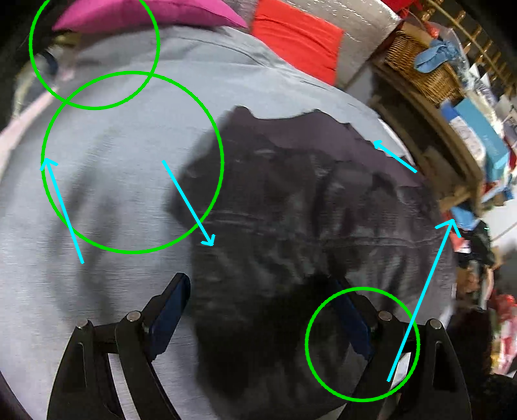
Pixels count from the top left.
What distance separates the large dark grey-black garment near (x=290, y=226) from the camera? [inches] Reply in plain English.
It's 5.2 inches away.
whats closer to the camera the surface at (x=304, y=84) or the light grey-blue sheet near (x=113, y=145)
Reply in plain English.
The light grey-blue sheet near (x=113, y=145), by the look of it.
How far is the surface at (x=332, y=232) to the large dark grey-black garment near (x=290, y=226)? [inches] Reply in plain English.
Around 1.2 inches.
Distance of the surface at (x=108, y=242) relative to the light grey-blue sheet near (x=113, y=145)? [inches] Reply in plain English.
Looks like 4.1 inches.
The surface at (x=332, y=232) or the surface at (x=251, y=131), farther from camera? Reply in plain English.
Looks like the surface at (x=251, y=131).
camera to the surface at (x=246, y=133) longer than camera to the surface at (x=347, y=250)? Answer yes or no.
yes
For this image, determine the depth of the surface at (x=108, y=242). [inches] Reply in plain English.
Roughly 4.5 inches.
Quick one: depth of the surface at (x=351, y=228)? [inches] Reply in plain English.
5.3 inches from the camera.
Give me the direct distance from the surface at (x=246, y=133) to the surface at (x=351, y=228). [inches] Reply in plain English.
5.0 inches or so.
